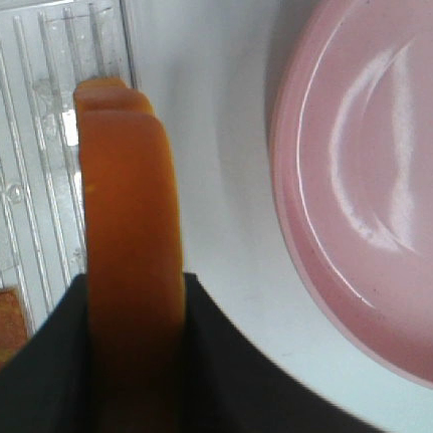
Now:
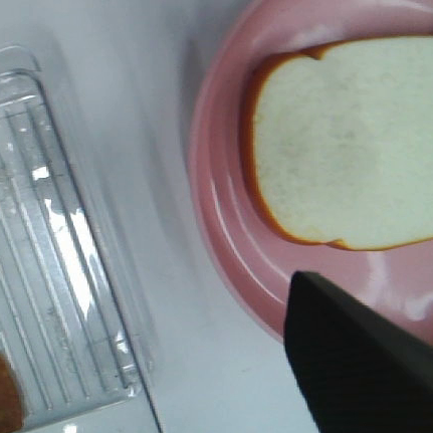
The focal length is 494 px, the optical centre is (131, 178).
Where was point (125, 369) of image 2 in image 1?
hidden
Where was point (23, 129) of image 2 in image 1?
[82, 35]
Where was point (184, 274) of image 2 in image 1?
[236, 239]
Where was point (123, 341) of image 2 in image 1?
hidden
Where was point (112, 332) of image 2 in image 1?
hidden
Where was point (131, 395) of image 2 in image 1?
hidden
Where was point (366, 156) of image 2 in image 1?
out of view
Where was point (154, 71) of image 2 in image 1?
out of view
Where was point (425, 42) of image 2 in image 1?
out of view
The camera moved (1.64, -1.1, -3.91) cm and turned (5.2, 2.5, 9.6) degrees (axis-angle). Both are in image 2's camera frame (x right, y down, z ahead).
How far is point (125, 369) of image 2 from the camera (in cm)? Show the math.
Match in image 1: hidden, so can't triangulate
Estimated depth ≈ 27.5 cm
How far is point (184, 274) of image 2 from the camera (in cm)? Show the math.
Match in image 1: (236, 239)
Lens distortion: small
Corrected for the turn = (236, 239) rotated by (-5.2, -2.5, -9.6) degrees = (228, 267)
Shift in x = 228 - 184 = 44 px
Pixels from centre = 228 - 131 = 97 px
Depth = (focal length · move right - pixels from centre · move ahead) / shift = (494 · 1.64 - 97 · (-3.91)) / 44 = (810.16 - (-379.27)) / 44 = 1189.43 / 44 = 27.0 cm
